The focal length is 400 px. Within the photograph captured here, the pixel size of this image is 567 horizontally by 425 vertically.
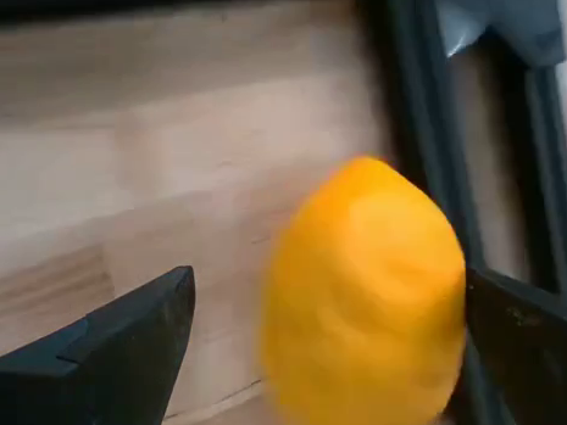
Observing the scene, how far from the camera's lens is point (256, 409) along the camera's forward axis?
134 millimetres

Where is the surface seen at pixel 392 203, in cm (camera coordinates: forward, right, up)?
(9.9, 2.7, 0.2)

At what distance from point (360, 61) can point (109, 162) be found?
0.298ft

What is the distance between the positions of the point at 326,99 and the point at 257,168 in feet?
0.11

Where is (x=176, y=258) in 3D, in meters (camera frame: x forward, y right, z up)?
(0.123, -0.033, -0.014)

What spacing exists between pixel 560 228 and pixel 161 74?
16.1cm

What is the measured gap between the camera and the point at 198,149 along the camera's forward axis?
0.407ft

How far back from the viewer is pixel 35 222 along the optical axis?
0.11 metres

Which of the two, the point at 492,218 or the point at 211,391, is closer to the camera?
the point at 211,391

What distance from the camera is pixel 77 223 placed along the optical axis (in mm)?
114

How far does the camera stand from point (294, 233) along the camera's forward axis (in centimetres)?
10.6

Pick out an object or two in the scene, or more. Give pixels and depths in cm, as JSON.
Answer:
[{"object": "yellow lemon", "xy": [363, 298], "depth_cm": 9.3}]

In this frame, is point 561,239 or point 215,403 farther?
point 561,239

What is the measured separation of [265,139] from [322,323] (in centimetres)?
6.4

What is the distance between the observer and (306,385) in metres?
0.10

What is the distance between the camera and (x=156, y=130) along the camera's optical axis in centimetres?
12.0

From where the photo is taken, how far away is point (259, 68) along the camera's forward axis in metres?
0.13

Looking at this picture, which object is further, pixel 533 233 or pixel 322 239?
pixel 533 233
